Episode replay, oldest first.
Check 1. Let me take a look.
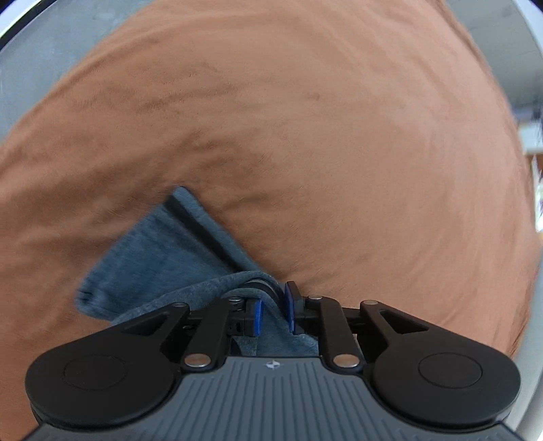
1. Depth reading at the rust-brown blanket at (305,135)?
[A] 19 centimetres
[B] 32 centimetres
[A] 19 centimetres
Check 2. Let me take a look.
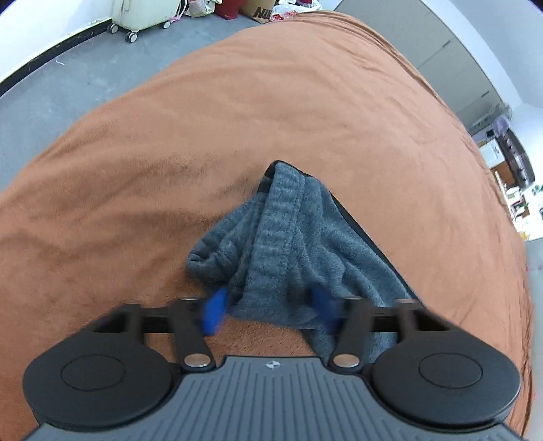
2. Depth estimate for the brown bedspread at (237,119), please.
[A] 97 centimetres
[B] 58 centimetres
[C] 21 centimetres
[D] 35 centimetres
[C] 21 centimetres
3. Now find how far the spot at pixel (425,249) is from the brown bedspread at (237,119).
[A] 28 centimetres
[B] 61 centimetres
[A] 28 centimetres
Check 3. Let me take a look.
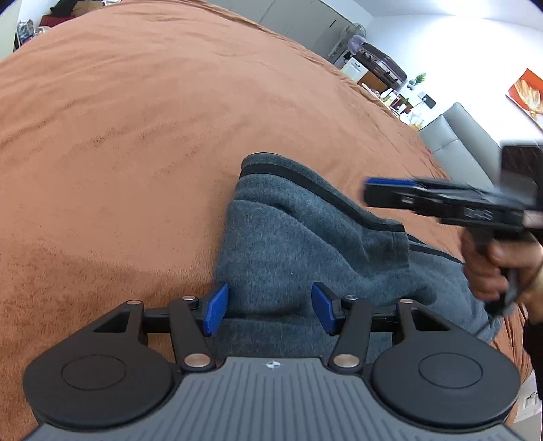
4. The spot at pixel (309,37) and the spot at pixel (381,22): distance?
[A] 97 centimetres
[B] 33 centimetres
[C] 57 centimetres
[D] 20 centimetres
[A] 97 centimetres
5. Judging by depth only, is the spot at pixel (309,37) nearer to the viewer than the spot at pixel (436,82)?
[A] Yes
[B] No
[B] No
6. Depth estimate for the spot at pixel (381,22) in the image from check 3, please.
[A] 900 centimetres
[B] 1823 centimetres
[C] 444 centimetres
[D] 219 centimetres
[D] 219 centimetres
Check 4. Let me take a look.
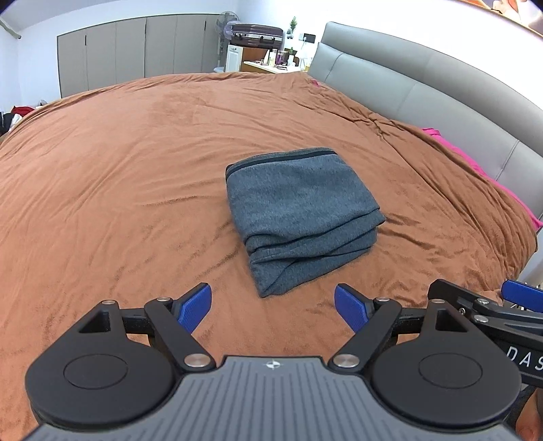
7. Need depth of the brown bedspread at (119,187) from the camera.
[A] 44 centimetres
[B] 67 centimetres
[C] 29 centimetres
[A] 44 centimetres
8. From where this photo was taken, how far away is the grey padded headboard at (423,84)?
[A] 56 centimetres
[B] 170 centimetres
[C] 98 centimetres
[C] 98 centimetres
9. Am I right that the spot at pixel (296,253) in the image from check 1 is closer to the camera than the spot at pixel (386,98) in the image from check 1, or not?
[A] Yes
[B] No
[A] Yes
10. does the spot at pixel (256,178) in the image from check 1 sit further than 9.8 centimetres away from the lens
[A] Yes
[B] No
[A] Yes
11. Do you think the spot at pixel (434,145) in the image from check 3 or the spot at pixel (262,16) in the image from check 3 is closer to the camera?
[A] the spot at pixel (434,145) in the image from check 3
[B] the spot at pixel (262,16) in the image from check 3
[A] the spot at pixel (434,145) in the image from check 3
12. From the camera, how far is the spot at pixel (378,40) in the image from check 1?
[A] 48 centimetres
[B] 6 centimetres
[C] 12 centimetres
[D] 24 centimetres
[D] 24 centimetres
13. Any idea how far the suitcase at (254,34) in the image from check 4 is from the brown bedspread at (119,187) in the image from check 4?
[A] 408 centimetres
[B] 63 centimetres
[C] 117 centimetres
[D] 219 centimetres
[D] 219 centimetres
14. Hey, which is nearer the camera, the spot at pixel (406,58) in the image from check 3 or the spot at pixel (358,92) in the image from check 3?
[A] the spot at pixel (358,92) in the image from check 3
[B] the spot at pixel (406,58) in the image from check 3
[A] the spot at pixel (358,92) in the image from check 3
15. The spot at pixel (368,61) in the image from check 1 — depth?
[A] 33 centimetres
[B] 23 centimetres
[B] 23 centimetres
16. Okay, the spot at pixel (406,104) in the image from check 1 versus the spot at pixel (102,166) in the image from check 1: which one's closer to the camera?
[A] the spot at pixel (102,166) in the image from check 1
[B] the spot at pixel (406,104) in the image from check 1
[A] the spot at pixel (102,166) in the image from check 1
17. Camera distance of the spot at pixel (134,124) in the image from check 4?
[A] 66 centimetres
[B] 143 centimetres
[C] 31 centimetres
[A] 66 centimetres
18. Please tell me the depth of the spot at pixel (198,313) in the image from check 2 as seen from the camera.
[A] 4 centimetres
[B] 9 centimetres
[B] 9 centimetres
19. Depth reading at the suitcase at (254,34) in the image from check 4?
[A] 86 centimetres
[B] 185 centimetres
[B] 185 centimetres
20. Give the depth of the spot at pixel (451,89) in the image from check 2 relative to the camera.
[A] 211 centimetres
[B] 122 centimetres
[A] 211 centimetres
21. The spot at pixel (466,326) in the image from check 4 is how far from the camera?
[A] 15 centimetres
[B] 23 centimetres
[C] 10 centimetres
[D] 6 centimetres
[D] 6 centimetres
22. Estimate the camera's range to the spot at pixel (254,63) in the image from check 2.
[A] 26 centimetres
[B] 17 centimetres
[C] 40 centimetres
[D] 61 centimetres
[A] 26 centimetres
